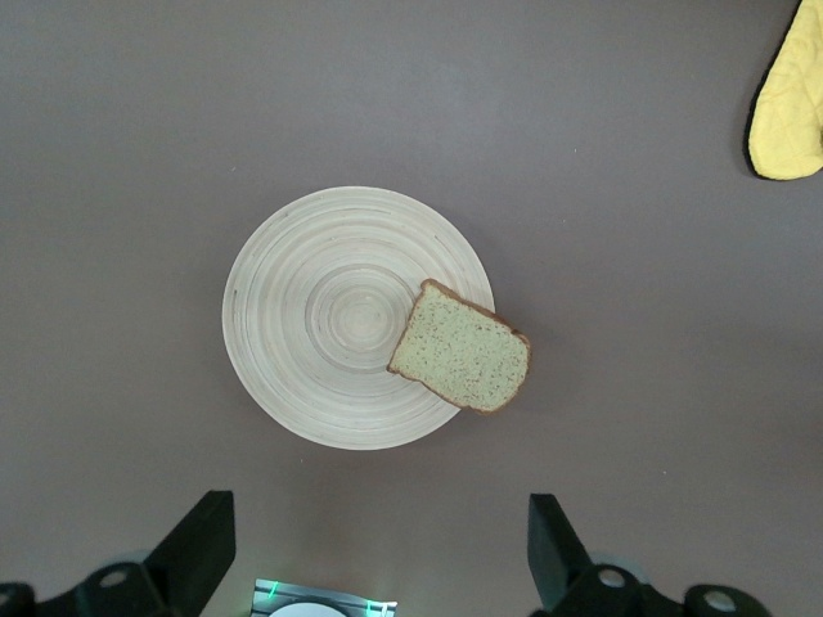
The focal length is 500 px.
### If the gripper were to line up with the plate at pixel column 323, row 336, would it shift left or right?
left

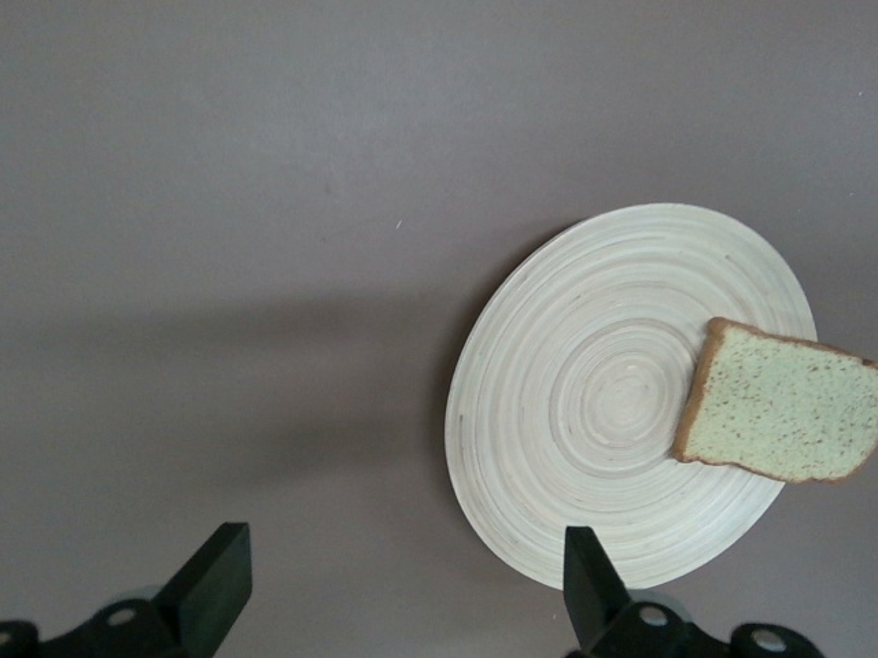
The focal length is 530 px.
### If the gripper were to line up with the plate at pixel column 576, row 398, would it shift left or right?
right

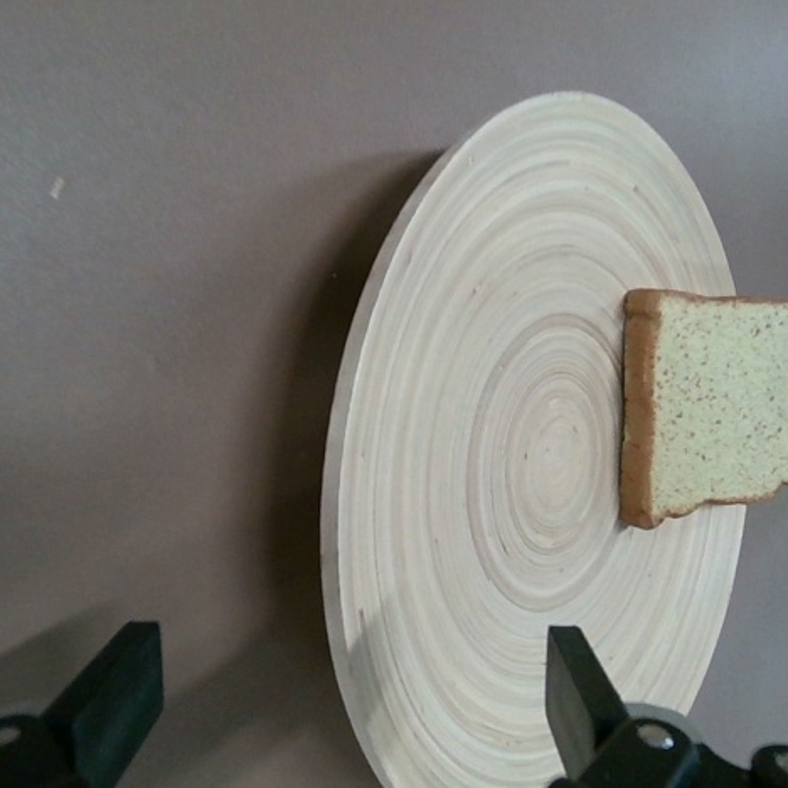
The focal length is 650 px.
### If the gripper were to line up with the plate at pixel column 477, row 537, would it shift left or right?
right

